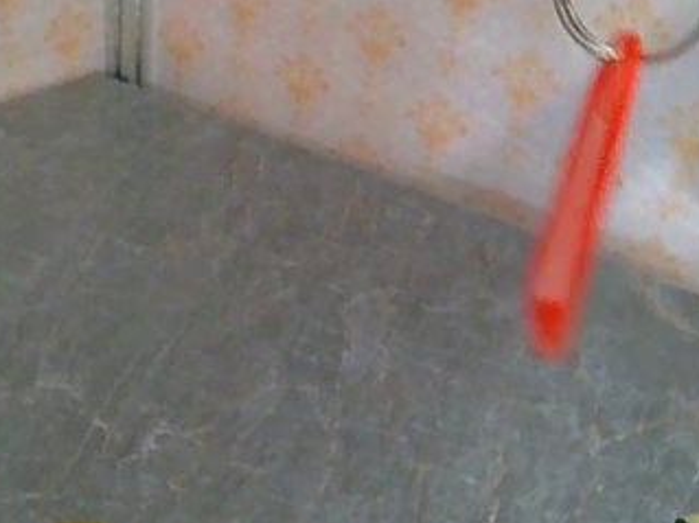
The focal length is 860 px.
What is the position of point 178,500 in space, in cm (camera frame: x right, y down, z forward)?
(-8.1, 11.3, 41.3)

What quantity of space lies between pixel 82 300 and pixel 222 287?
8.7 cm

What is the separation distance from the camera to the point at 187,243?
1.988 feet

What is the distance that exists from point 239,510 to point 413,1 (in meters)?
0.483

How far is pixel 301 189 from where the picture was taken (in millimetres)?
697

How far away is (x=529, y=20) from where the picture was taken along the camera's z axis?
2.275 ft

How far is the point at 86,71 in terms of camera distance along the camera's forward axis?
0.861 meters

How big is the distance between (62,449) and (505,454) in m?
0.229

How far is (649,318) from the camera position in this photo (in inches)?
23.74

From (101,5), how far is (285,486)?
0.603 m

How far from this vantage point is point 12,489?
0.407m

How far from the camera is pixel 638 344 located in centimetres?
57.4

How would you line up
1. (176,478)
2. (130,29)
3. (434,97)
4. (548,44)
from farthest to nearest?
(130,29), (434,97), (548,44), (176,478)

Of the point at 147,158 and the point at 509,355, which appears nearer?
the point at 509,355

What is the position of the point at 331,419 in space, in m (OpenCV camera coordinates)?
(-0.009, 0.086, 0.474)

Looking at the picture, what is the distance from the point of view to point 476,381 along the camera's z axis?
51.7 centimetres

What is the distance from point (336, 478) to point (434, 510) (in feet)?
0.170

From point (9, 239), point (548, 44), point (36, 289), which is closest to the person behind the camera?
point (36, 289)

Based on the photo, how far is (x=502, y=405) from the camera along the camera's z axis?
502 millimetres

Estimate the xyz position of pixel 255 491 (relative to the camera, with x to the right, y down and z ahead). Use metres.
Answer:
(-0.045, 0.112, 0.423)

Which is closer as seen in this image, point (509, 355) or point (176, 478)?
point (176, 478)

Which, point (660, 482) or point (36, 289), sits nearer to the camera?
point (660, 482)

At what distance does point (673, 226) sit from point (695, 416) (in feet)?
0.762
